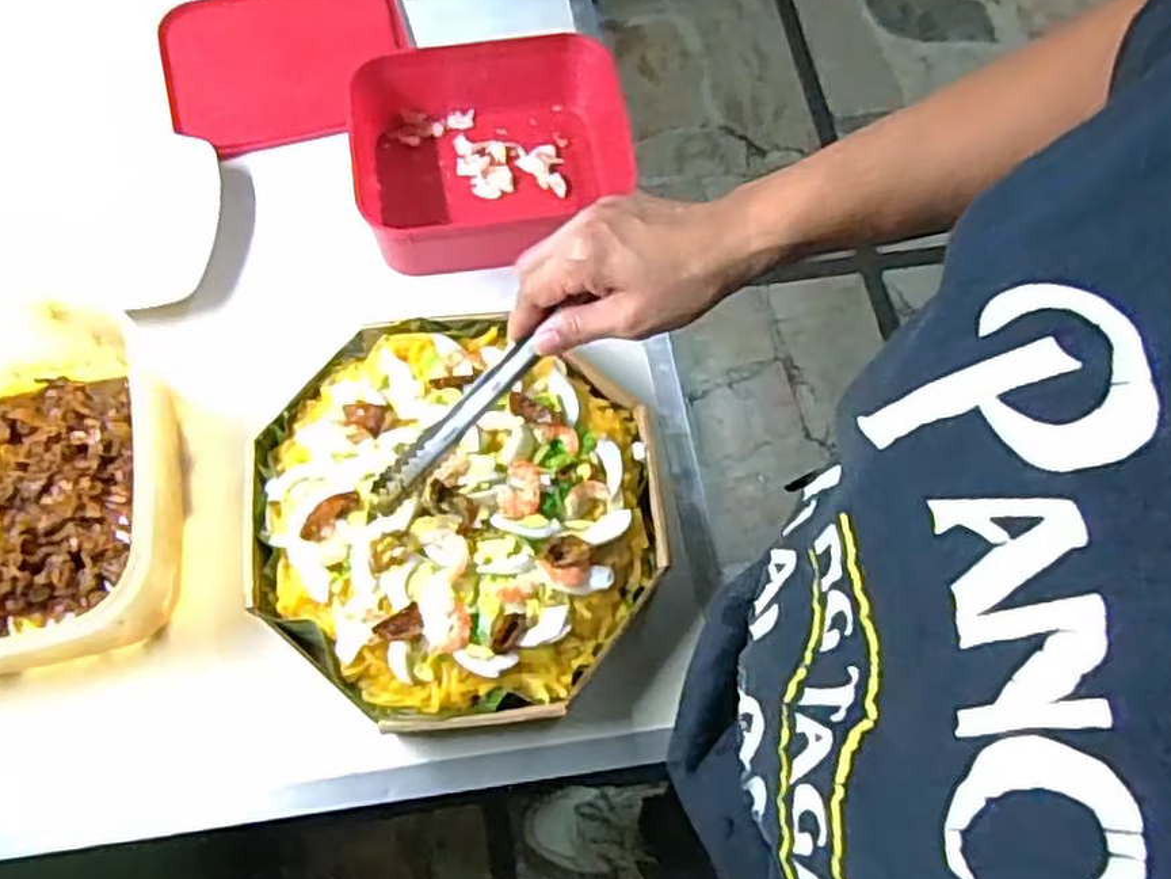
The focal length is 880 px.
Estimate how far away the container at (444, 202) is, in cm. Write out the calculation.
Endpoints: (351, 157), (636, 157)
True size ≈ 21.4 cm
Size in the image = 636 - 351 = 285 px
Distance from the camera = focal length * true size / size in the image = 880 * 21.4 / 285 = 66.1 cm
